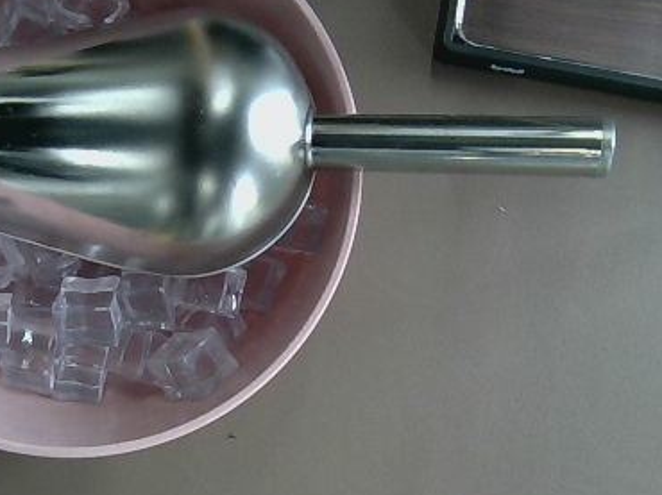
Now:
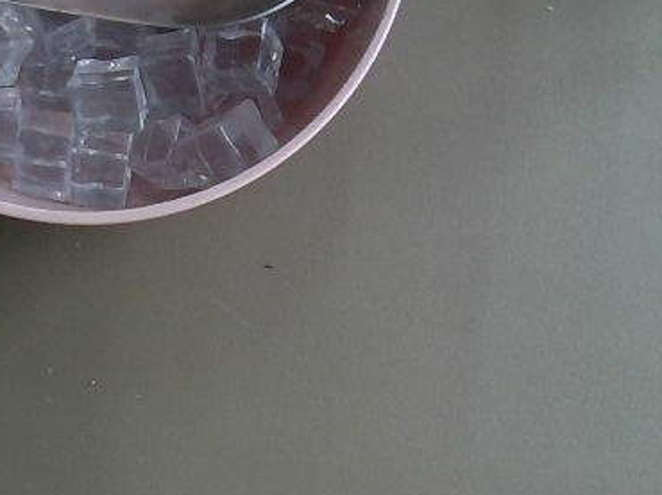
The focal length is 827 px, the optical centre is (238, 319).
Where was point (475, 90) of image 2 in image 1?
[429, 281]
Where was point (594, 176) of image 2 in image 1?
[534, 365]
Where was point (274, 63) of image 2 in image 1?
[238, 294]
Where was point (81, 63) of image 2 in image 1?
[67, 280]
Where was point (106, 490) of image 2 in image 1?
out of view
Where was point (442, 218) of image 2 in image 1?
[392, 399]
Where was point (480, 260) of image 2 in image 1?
[425, 438]
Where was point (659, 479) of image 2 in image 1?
out of view
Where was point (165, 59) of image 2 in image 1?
[142, 281]
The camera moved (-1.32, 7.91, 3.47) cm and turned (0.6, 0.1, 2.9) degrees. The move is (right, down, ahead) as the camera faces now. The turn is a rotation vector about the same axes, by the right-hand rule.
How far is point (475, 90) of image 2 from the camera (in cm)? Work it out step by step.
Match in image 1: (429, 281)
Lens distortion: small
With the camera's turn undone = (429, 281) rotated by (-0.6, -0.1, -2.9) degrees = (425, 280)
Disparity in y = 280 - 90 = 190 px
Pixels from centre = 280 - 319 = -39 px
Depth = (focal length × move down - pixels from centre × move ahead) / disparity = (827 × 7.91 - (-39) × 3.47) / 190 = (6541.57 - (-135.33)) / 190 = 6676.9 / 190 = 35.1 cm
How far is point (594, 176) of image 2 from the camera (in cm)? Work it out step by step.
Match in image 1: (534, 365)
Lens distortion: small
With the camera's turn undone = (534, 365) rotated by (-0.6, -0.1, -2.9) degrees = (535, 359)
Disparity in y = 359 - 176 = 183 px
Pixels from centre = 359 - 319 = 40 px
Depth = (focal length × move down - pixels from centre × move ahead) / disparity = (827 × 7.91 - 40 × 3.47) / 183 = (6541.57 - 138.8) / 183 = 6402.77 / 183 = 35.0 cm
